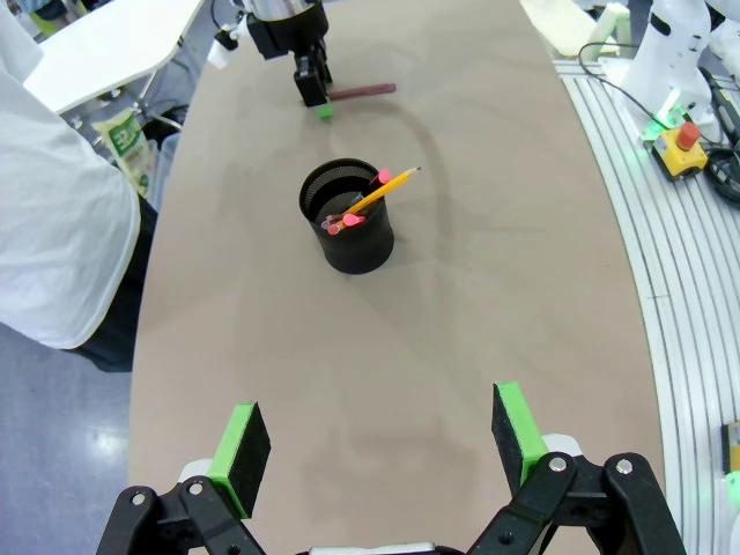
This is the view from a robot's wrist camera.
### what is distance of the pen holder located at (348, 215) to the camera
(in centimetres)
35.7 centimetres

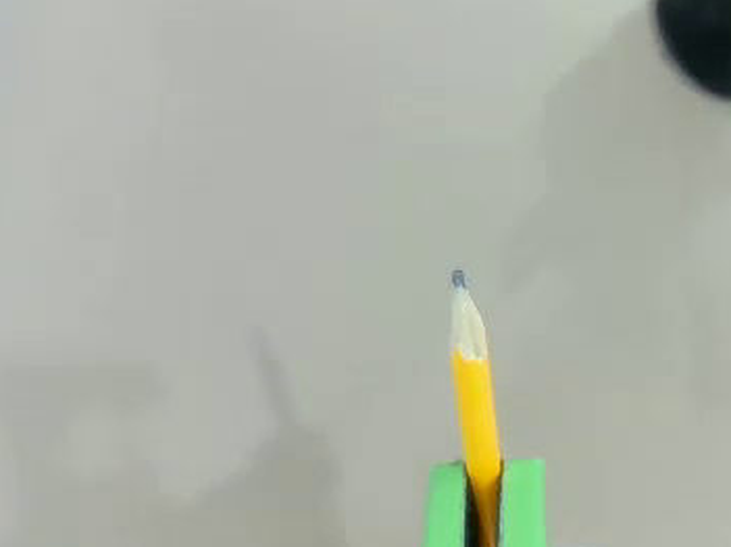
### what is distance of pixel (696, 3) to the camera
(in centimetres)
34.3 centimetres

